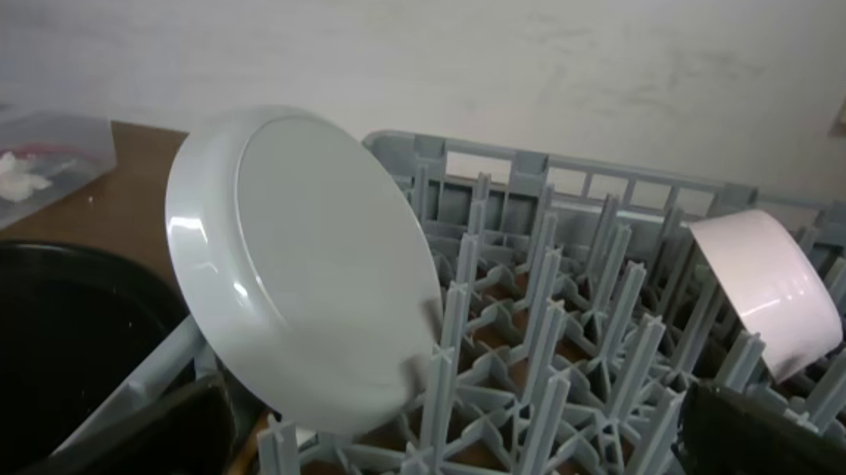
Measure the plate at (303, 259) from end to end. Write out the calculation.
Real size ≈ 16.3 cm
Edges: (228, 114), (382, 422)
Apparent size = √((382 − 228)² + (422 − 114)²) = 344 px
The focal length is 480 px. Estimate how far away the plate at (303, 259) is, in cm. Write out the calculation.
Distance = focal length × real size ÷ apparent size = 480 × 16.3 ÷ 344 = 22.7 cm
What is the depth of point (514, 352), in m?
0.333
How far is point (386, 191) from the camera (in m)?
0.307
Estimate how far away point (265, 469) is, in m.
0.178
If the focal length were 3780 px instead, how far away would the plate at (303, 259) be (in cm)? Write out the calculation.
Distance = focal length × real size ÷ apparent size = 3780 × 16.3 ÷ 344 = 179.1 cm
